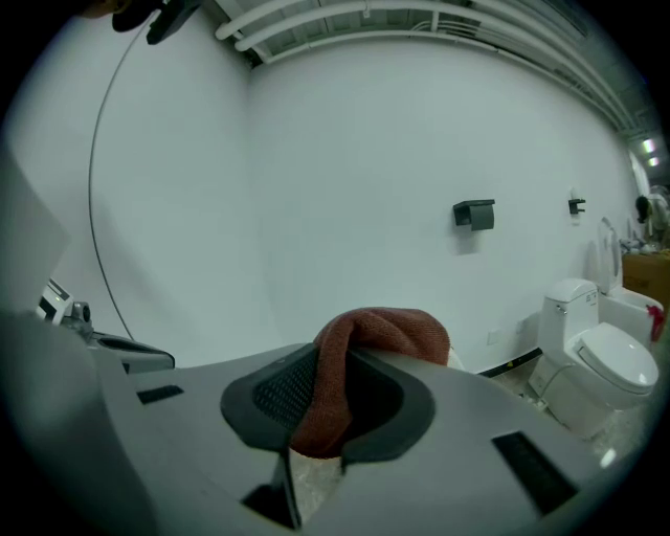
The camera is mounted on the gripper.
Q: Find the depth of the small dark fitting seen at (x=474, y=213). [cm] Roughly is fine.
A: 53
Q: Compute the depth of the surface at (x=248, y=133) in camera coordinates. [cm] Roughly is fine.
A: 75
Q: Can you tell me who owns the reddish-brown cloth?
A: I can't tell who owns the cloth from what I see.
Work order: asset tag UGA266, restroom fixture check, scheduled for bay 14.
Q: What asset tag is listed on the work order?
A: The asset tag listed is UGA266.
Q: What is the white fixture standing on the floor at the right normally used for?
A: It is a toilet, used for relieving oneself and flushing the waste away.
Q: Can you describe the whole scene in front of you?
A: I'm looking at a room with plain white walls and exposed pipes along the ceiling, and my gripper is in the foreground with a reddish-brown cloth at its jaws. To the right are white toilets, with dark fittings mounted on the wall nearby. Further back on the right there is a cardboard box and some clutter.
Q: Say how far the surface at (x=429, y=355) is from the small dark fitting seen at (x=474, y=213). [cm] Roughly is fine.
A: 75
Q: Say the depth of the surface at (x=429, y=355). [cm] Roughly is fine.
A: 9
